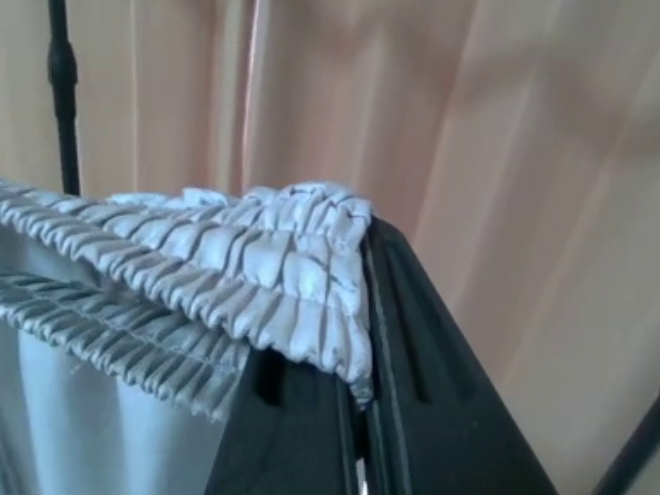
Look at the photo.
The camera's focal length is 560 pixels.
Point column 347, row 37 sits 69.8 centimeters from the camera.
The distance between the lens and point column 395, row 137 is 70.6 centimeters.
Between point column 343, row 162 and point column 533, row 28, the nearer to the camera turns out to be point column 533, row 28.
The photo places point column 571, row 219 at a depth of 68.6 centimeters.
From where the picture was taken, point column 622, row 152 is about 62.9 centimeters away.
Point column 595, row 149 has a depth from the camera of 63.9 centimeters.
